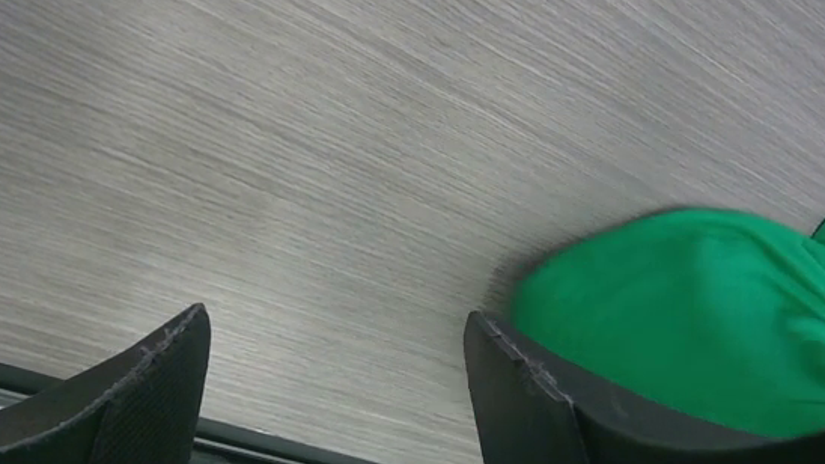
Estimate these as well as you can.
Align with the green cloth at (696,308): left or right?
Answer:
Easy: right.
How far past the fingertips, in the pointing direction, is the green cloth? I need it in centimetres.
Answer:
Roughly 14.0cm ahead of the tips.
